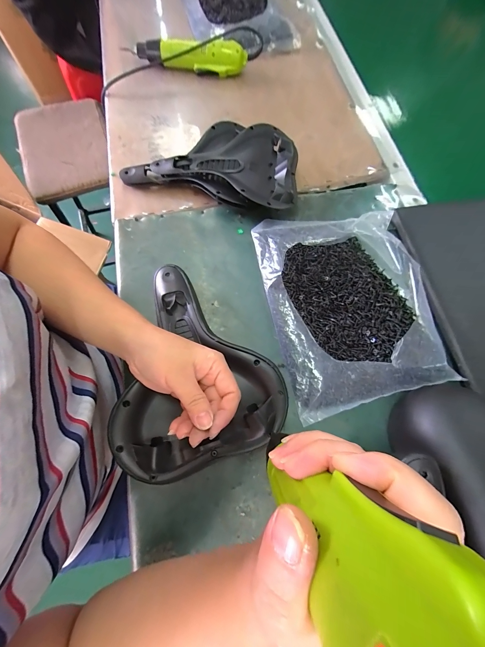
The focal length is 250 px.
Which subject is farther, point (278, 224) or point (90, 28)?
point (90, 28)

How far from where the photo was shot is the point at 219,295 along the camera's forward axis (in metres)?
0.379

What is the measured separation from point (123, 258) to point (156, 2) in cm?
86.6

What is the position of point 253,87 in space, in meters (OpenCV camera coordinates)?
(0.024, -0.501, 0.523)

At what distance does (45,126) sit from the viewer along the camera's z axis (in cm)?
71.1

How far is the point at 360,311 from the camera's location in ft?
1.184

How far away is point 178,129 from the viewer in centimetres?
48.4

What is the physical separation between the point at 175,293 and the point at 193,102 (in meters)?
0.439

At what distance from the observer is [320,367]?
0.334 metres

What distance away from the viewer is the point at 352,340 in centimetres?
35.0

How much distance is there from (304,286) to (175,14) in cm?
92.9

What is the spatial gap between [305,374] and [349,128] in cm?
50.2

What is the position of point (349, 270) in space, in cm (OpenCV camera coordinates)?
(16.5, -8.1, 38.0)

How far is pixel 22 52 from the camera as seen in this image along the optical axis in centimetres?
115.9

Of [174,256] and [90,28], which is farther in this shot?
[90,28]

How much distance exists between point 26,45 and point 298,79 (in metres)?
1.446

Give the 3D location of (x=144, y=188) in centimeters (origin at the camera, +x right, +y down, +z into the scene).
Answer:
(-17.4, -23.8, 43.6)

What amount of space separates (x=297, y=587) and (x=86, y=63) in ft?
4.326

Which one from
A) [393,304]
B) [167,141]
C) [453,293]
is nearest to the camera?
[393,304]

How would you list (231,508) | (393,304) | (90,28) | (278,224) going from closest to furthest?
(231,508) → (393,304) → (278,224) → (90,28)

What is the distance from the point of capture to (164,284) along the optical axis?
33.2 centimetres

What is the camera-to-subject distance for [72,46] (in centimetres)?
79.7
